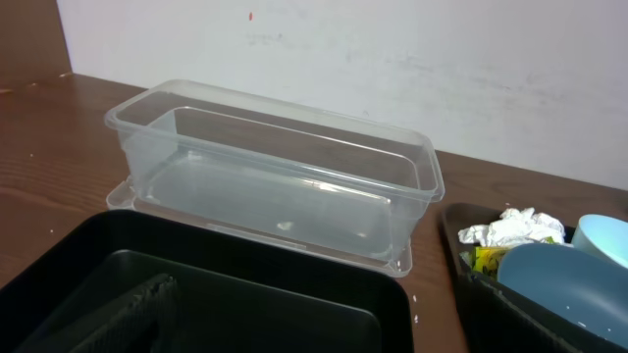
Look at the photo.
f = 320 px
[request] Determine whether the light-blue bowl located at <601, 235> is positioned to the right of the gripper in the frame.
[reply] Yes
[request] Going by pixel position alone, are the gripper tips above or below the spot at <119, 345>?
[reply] Above
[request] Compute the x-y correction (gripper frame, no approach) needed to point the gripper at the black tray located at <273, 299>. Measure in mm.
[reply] 37 to the left, then 146 down
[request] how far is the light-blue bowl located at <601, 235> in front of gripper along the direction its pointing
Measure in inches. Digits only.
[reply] 9.2
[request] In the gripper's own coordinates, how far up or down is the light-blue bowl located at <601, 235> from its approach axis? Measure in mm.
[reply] 154 down
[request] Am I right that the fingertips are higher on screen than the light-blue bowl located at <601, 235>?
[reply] No
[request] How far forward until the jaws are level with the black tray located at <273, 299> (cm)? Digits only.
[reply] 13.1
